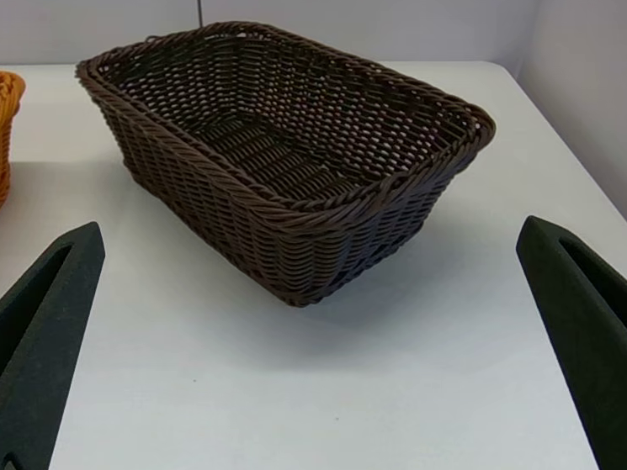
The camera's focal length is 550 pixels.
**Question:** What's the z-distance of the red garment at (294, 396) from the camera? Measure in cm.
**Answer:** The camera can't see the red garment from here.

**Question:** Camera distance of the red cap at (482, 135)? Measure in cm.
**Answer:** I can't spot any red cap.

**Question:** Calculate the distance from the spot at pixel (108, 189) to the spot at pixel (323, 131). Measure in cm.
**Answer:** Roughly 20.6cm.

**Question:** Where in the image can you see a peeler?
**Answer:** I can't find the peeler in this picture.

